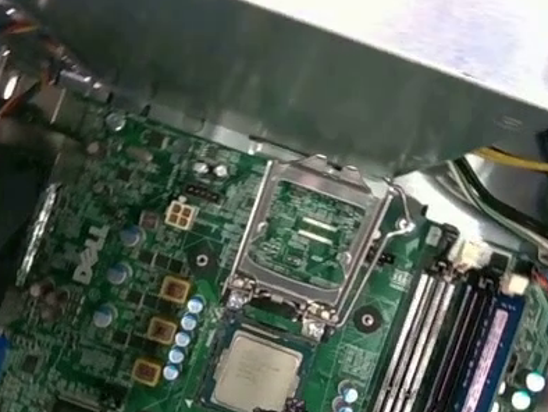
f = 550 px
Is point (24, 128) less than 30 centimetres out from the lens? Yes.
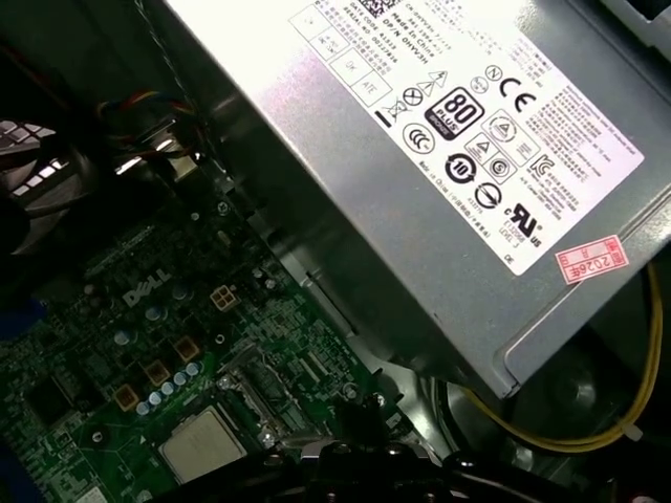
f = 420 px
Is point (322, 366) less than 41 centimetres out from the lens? Yes.
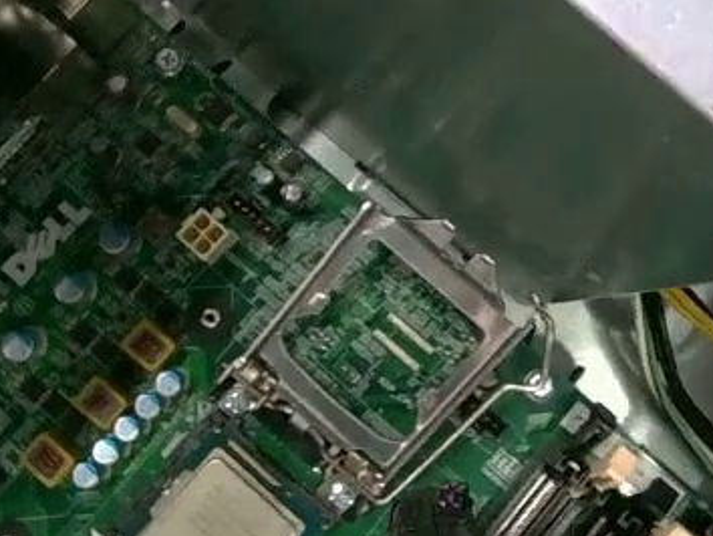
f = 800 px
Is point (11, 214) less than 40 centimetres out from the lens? Yes.
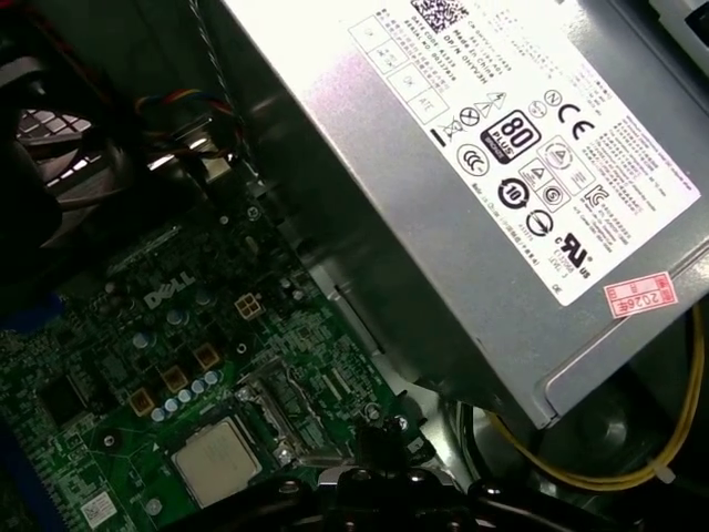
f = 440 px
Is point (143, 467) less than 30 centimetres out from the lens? Yes.
